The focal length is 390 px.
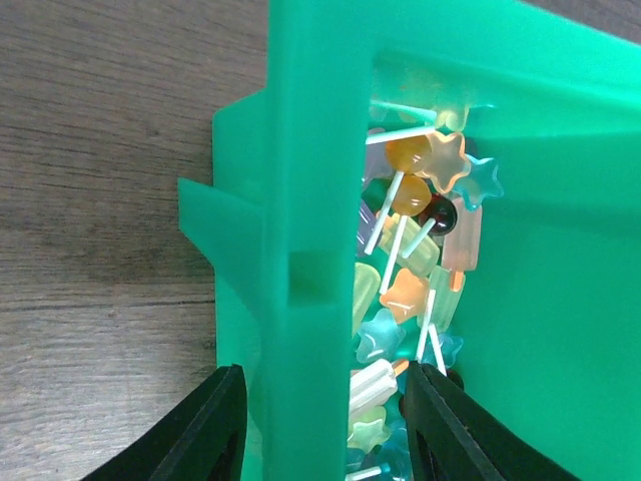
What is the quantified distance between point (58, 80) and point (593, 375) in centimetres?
17.2

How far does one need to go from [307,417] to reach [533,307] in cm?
11.2

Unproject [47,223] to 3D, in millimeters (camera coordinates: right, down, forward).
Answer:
(-69, -5, 97)

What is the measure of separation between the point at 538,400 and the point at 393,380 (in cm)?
5.1

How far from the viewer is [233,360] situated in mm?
111

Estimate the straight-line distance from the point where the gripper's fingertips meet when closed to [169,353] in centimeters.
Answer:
5.2

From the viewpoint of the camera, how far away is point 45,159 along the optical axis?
0.094 m

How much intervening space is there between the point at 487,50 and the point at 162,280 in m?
0.098

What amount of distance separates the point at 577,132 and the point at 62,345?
162mm

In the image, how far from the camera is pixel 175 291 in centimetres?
11.5

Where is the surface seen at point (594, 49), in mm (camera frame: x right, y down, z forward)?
(47, -33, 67)

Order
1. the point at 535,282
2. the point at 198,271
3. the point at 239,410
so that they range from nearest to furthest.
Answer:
the point at 239,410 < the point at 198,271 < the point at 535,282

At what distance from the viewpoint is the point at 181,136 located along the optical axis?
0.352 feet

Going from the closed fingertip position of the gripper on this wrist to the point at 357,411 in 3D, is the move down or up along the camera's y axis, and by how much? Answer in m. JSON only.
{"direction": "down", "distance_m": 0.027}

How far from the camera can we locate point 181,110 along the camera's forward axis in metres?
0.106

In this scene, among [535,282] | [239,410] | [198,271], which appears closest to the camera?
[239,410]

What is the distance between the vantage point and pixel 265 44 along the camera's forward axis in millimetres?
113

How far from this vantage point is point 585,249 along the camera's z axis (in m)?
0.124

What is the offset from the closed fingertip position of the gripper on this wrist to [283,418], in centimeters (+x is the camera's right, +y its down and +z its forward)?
(-0.6, -1.0, -4.0)

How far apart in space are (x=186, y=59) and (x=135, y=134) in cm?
2.4

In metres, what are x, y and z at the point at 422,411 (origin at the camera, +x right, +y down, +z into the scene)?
(0.020, 0.034, 0.080)

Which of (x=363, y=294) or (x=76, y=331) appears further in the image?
(x=363, y=294)

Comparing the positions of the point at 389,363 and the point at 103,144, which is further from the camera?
the point at 389,363

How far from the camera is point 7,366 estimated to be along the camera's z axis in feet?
0.325

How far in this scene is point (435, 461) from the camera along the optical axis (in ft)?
0.251

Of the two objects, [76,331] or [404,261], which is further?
[404,261]

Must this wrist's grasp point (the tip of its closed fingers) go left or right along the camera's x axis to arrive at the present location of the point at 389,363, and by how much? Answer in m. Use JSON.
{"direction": "right", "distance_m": 0.024}
